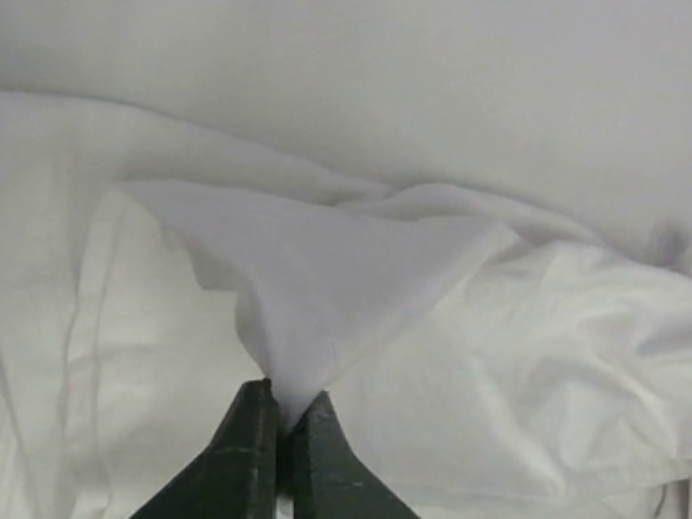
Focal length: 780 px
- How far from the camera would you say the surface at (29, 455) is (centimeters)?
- Looks like 24.3 cm.
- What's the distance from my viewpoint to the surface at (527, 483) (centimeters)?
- Maybe 34.4 cm.
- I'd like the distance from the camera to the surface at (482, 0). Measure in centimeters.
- About 34.0 cm.
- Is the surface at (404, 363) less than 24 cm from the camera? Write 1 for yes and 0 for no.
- 0
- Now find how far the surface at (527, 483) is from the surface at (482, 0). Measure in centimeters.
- It comes to 20.9 cm.
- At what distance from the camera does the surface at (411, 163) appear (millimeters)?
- That's 324 mm.
